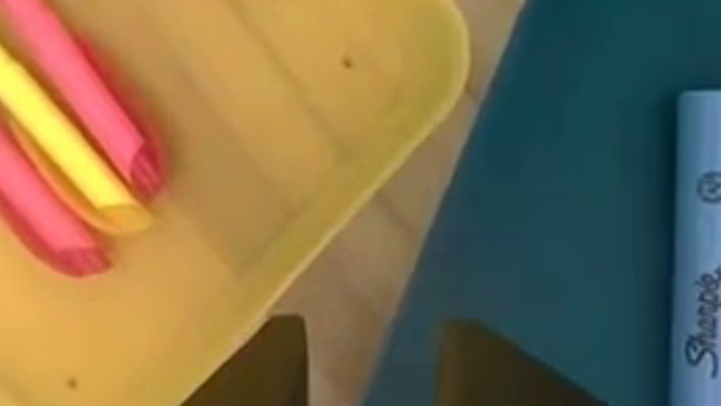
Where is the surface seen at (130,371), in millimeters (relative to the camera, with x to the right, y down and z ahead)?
(-73, 53, 276)

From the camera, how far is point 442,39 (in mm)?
256

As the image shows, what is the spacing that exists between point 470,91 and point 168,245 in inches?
4.00

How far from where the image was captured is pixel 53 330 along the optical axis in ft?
0.903

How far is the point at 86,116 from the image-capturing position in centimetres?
25.4

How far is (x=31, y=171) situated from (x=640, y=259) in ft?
0.593

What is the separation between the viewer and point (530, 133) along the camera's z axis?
0.260m

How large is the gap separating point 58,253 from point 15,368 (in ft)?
0.151

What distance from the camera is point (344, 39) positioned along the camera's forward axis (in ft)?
0.850

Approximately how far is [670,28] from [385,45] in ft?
0.260

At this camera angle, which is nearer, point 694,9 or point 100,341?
point 694,9

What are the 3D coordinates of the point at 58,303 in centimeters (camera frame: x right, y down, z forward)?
(-9.6, 3.2, 27.4)

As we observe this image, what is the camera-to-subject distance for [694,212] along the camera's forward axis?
24.7cm

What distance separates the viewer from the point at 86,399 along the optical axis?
0.278m

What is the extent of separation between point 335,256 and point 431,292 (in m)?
0.030

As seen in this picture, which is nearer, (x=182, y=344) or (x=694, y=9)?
(x=694, y=9)

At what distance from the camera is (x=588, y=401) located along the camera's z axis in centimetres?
8.3

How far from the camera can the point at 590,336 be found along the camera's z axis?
26.7 centimetres

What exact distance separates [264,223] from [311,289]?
0.081 ft

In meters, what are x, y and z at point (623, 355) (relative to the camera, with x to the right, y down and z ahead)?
(0.077, 0.045, 0.267)
